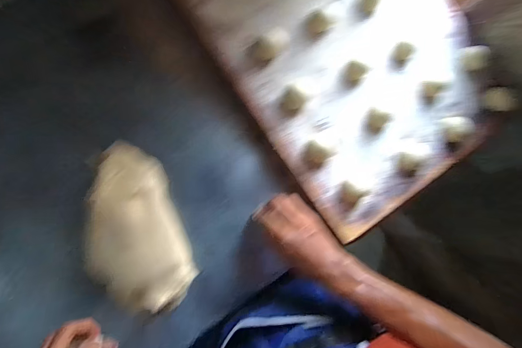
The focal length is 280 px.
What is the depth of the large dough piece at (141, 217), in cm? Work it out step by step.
Endpoints: (104, 151), (160, 312)
Real size ≈ 25.3 cm
Size in pixels = √((160 - 104)² + (312 - 151)²) = 170 px
Depth = focal length · real size / size in pixels = 280 · 25.3 / 170 = 41.7 cm
